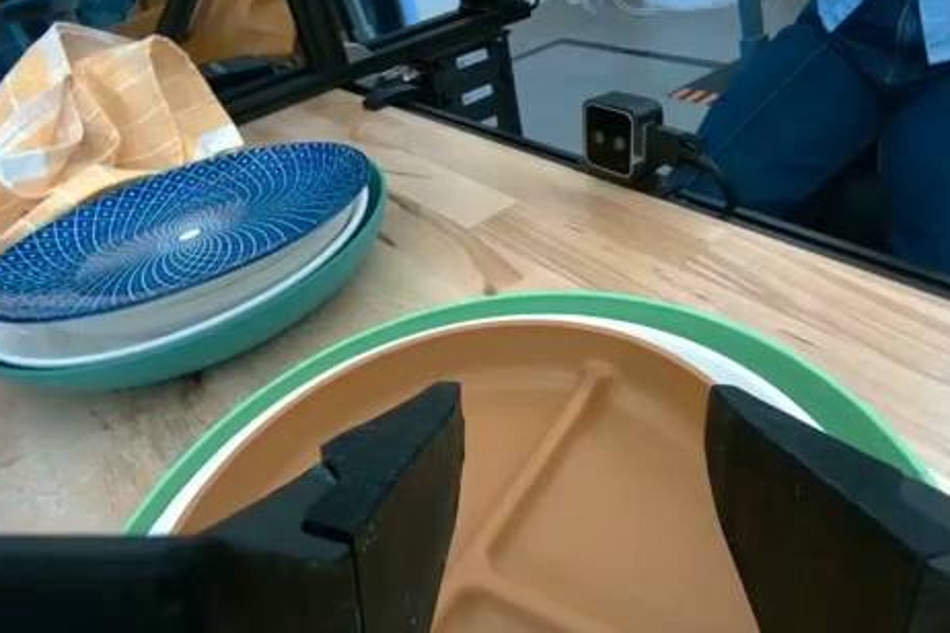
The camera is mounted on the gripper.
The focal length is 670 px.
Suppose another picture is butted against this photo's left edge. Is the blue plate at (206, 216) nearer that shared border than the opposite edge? Yes.
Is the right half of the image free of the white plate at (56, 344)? Yes.
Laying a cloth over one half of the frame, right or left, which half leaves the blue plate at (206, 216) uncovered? Right.
